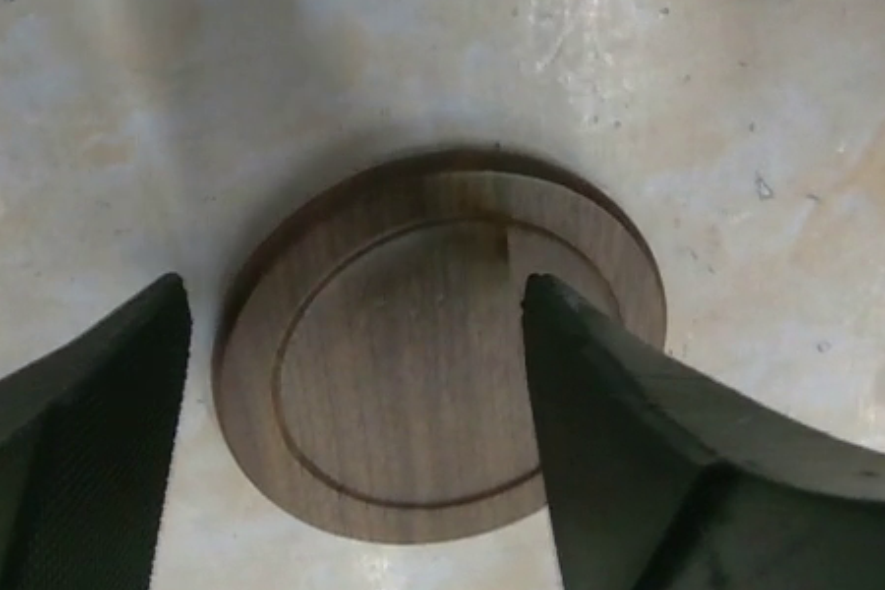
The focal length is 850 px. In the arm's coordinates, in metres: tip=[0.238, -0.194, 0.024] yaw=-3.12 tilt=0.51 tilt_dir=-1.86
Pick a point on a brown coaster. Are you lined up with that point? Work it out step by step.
Brown coaster: at (368, 353)
Where the gripper would land: (350, 279)
Error right in the picture ≈ 0.004 m
Error up in the picture ≈ -0.016 m
Picture right, in the arm's axes = (cos(yaw), sin(yaw)) = (cos(-3.12), sin(-3.12)) = (-1.000, -0.022)
Picture up, in the arm's axes = (-sin(yaw), cos(yaw)) = (0.022, -1.000)
Move = error right · picture right + error up · picture up = 0.004 · (-1.000, -0.022) + (-0.016) · (0.022, -1.000) = (-0.004, 0.016) m
New position = tip + move = (0.238, -0.194) + (-0.004, 0.016) = (0.234, -0.178) m
Distance to move = √((-0.004)² + 0.016²) = 0.016 m
Lined up (within 0.02 m)? 0.016 < 0.02, so yes
